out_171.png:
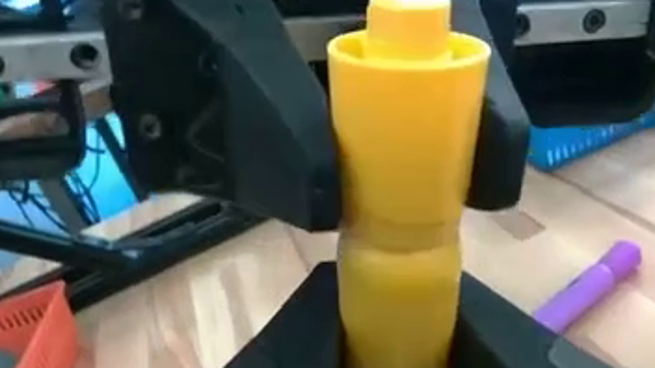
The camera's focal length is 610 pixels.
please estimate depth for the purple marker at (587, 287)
Approximately 35.3 cm.
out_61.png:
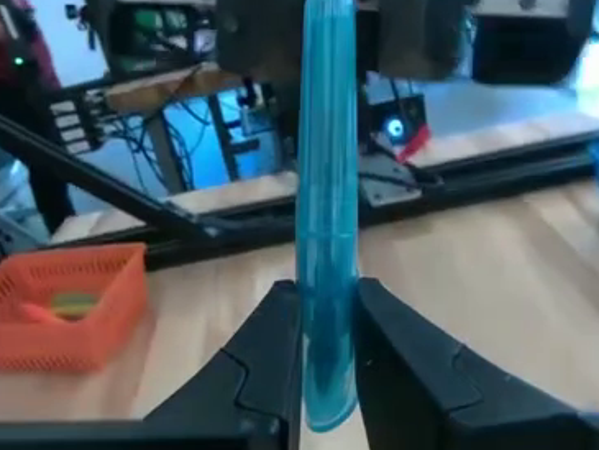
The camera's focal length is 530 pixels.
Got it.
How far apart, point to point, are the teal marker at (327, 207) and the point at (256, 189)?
Approximately 55.4 cm.
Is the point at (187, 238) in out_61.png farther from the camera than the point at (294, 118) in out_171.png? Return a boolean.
True
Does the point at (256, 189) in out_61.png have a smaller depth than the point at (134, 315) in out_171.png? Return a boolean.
False
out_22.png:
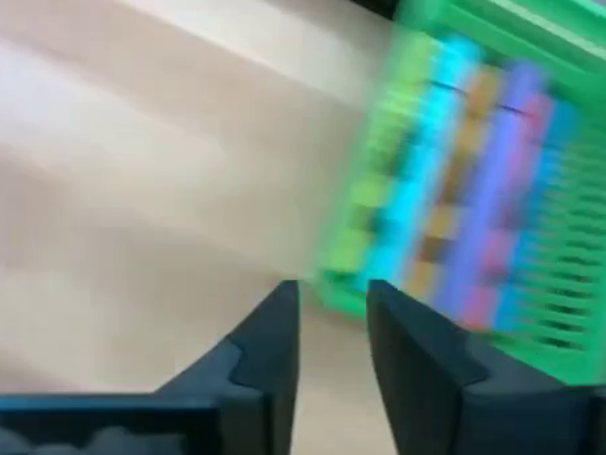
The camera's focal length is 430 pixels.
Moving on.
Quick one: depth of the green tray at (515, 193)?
Approximately 20.1 cm.
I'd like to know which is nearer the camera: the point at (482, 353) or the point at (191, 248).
The point at (482, 353).
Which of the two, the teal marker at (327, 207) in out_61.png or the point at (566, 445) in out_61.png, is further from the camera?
The teal marker at (327, 207) in out_61.png.
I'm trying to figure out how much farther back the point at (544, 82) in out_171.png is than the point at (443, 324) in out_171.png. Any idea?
Approximately 8.6 cm.
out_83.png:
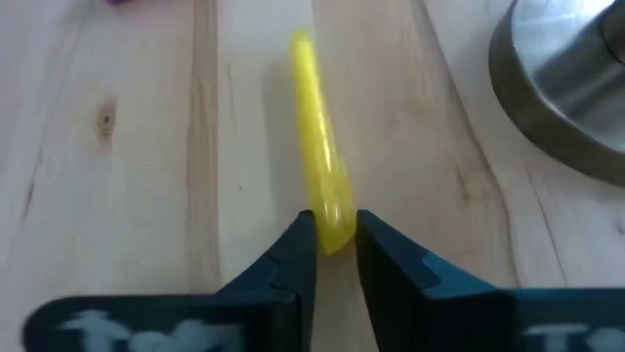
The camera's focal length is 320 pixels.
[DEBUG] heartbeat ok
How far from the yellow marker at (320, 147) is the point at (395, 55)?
Approximately 5.0 cm.
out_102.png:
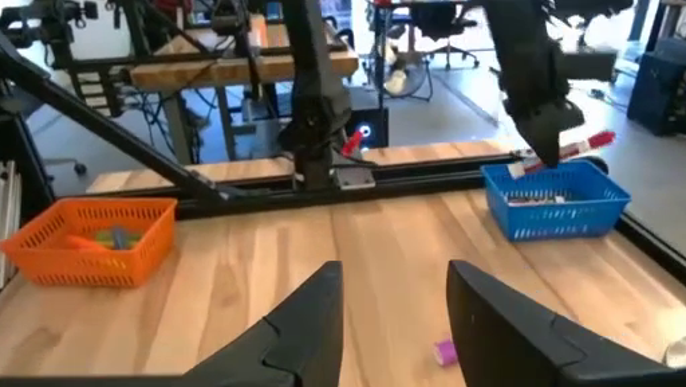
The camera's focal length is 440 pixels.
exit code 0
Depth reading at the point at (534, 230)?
Approximately 51.1 cm.
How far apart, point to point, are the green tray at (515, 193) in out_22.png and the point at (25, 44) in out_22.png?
Approximately 23.2 cm.
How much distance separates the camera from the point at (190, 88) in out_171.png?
Approximately 12.4 cm.
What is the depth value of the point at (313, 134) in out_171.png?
Approximately 7.5 cm.
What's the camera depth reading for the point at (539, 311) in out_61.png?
Approximately 38.1 cm.
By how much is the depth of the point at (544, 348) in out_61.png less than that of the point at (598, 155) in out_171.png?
14.2 cm.
